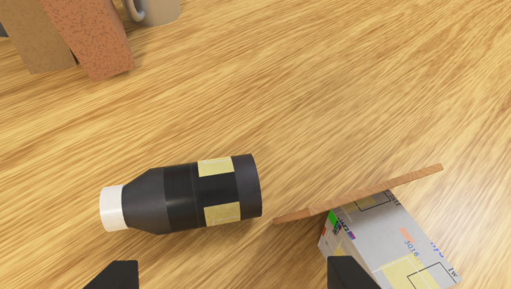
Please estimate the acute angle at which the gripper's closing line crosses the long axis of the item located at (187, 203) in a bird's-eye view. 11 degrees
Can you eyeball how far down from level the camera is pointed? 47 degrees
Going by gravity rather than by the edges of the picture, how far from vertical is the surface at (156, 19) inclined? 4 degrees
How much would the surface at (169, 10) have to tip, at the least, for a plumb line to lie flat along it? 4 degrees
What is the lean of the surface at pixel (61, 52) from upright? 0 degrees
